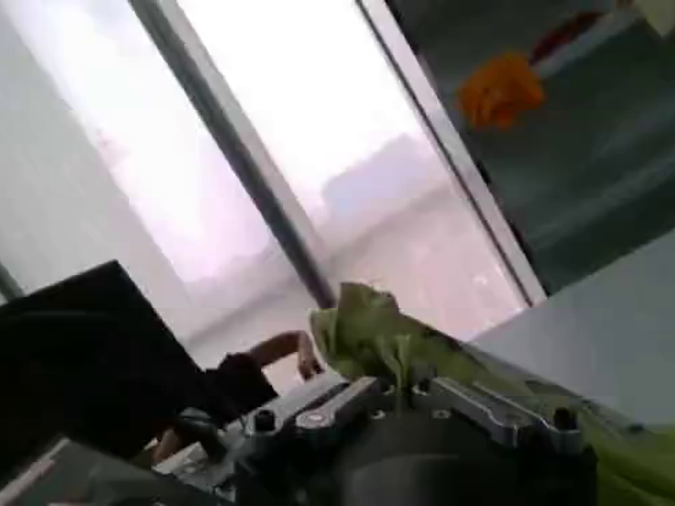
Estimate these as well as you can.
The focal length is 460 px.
**Question:** Estimate depth: the spot at pixel (332, 105). Measure in metres.
**Answer:** 1.72

**Question:** Camera-to-spot at pixel (660, 244) range (metres)?
**Answer:** 0.56

**Question:** Does the spot at pixel (40, 59) sit beyond the 1 metre mark from the camera?
**Answer:** Yes.

**Question:** the depth at the spot at pixel (583, 264) (metres)?
**Answer:** 1.43

**Question:** Is the distance from the camera to the spot at pixel (160, 217) smaller than the distance from the camera to the spot at pixel (617, 153)?
**Answer:** No.

**Question:** At what distance from the camera does the spot at pixel (54, 136) appear (metres)?
**Answer:** 1.94

